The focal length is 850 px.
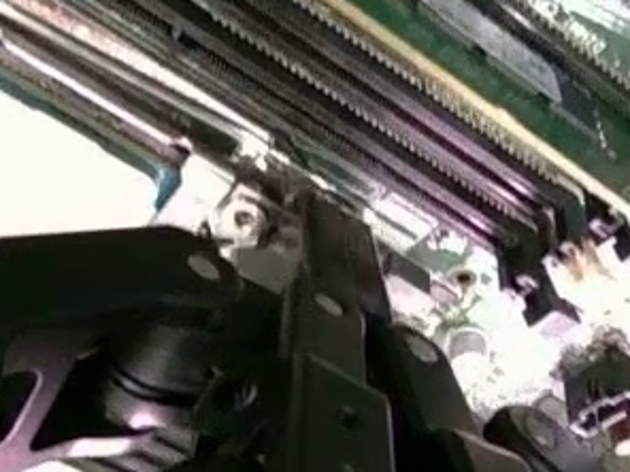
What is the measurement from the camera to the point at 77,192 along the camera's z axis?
6.05 inches

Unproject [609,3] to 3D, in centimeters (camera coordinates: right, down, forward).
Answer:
(4.4, -3.5, 13.1)

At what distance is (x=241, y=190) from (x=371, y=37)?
5.8cm

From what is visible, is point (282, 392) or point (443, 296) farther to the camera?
point (443, 296)

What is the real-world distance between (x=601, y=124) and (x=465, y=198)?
32 mm

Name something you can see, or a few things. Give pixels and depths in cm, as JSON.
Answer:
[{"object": "cpu", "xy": [15, 177], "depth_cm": 15.2}]

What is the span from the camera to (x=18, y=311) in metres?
0.09

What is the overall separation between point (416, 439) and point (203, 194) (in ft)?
0.22

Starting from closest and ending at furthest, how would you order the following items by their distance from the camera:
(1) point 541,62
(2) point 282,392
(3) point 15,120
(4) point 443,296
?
(2) point 282,392 < (1) point 541,62 < (3) point 15,120 < (4) point 443,296

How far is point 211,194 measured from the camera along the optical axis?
0.15 meters

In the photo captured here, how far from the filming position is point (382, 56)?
0.454 ft

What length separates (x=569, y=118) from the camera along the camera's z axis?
119mm

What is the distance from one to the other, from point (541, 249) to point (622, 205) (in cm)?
3.6

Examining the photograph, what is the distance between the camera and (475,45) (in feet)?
0.37

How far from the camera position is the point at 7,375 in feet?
0.29

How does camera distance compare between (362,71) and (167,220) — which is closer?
(362,71)

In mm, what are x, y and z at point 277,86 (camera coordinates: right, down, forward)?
(-6, -24, 140)

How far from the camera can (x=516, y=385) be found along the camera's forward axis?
19.0 cm
